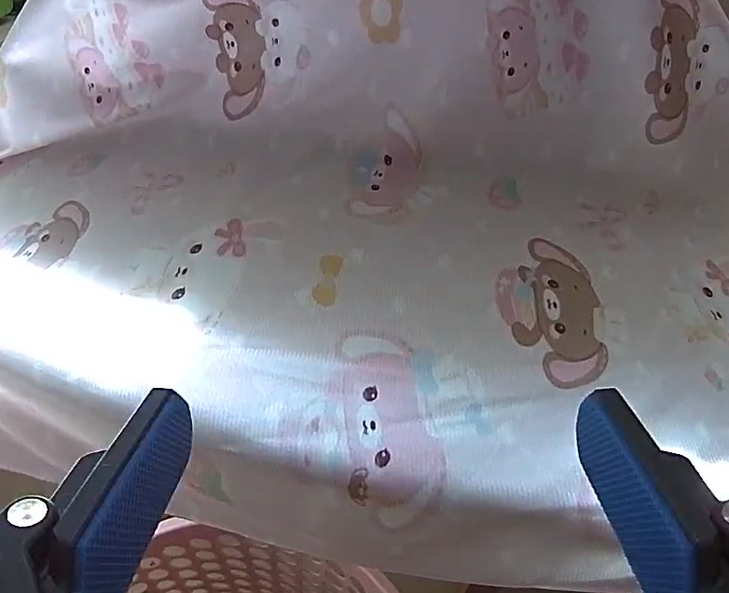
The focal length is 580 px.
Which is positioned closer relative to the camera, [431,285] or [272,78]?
[431,285]

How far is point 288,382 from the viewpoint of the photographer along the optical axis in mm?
219

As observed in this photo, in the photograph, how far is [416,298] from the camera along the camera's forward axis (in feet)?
0.850

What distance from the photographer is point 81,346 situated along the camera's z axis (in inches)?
8.86

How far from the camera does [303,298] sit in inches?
10.04

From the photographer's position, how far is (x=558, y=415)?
0.210m

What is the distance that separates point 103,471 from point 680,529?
0.091 m

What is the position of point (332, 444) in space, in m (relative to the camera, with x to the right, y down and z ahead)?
(-0.012, 0.053, 0.199)

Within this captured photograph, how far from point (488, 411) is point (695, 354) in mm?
109

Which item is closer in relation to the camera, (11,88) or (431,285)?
(431,285)

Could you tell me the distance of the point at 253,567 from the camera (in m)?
0.426

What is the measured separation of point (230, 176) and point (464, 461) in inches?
8.62

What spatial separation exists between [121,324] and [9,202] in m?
0.148

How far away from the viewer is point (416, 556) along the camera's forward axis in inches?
7.89

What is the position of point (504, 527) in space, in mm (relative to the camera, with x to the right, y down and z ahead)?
(48, 81, 185)

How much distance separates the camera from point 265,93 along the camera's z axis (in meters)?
0.336

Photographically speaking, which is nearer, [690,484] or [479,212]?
[690,484]
